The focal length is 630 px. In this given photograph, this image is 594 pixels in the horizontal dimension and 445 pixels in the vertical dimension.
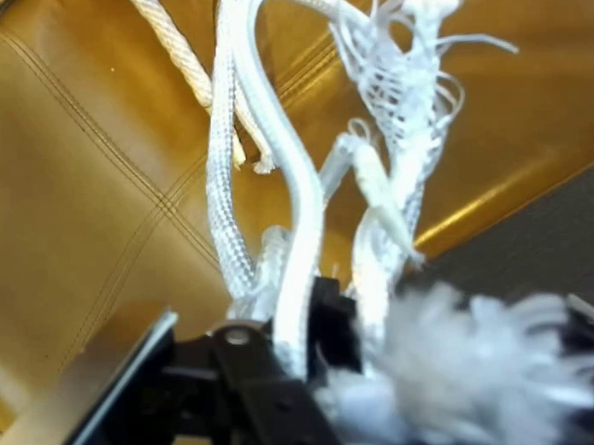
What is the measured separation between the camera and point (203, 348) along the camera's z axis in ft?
0.43

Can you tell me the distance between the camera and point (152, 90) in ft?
1.77

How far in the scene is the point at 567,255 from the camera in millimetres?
1506

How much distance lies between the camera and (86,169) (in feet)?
1.64

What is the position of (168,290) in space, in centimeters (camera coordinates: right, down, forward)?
(-10.9, 5.8, 52.4)

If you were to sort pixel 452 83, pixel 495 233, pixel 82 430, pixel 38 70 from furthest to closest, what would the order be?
pixel 495 233
pixel 452 83
pixel 38 70
pixel 82 430

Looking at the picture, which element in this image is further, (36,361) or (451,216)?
(451,216)

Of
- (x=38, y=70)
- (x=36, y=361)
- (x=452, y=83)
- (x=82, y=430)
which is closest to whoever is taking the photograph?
(x=82, y=430)

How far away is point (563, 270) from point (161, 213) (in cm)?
120.7

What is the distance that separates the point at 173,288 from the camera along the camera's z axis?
0.53 metres

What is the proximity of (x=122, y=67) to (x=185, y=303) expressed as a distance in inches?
8.30

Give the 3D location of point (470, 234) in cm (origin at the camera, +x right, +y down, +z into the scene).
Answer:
(15.6, 1.2, 60.1)

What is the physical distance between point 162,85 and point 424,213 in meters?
0.26

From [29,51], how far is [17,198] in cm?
14.1

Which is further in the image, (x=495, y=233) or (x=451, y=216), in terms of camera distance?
(x=495, y=233)

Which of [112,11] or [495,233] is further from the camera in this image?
[495,233]

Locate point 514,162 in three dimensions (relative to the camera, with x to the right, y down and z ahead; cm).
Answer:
(18.9, -5.2, 58.5)

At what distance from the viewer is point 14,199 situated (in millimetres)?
418

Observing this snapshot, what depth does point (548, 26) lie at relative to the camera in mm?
552

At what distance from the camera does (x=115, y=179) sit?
528 millimetres

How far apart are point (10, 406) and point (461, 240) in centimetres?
41.9

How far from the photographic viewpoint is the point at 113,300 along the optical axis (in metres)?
0.46

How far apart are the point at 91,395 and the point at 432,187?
51.5 cm
